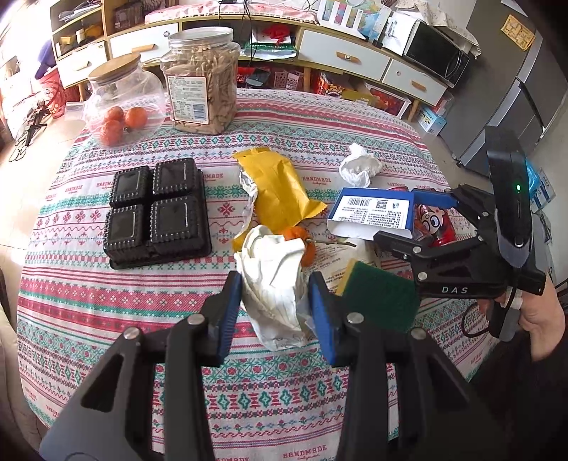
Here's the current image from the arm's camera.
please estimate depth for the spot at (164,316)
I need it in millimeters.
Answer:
roughly 168 mm
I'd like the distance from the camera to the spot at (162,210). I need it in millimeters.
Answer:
roughly 183 mm
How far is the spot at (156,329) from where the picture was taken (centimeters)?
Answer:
roughly 16.0 cm
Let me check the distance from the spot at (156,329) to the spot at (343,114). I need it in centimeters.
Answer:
roughly 45.3 cm
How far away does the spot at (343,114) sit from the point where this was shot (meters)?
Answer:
roughly 0.381 m
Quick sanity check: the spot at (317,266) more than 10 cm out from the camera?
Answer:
yes
